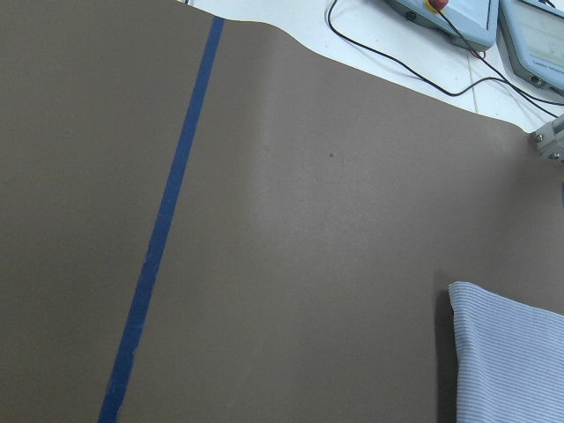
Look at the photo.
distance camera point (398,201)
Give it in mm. 360 mm
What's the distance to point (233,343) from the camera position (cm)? 26.0 cm
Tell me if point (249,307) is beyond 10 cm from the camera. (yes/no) Yes
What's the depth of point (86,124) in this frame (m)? 0.290 m
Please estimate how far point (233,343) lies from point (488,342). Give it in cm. 21.0 cm
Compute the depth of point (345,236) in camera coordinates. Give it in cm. 32.4 cm
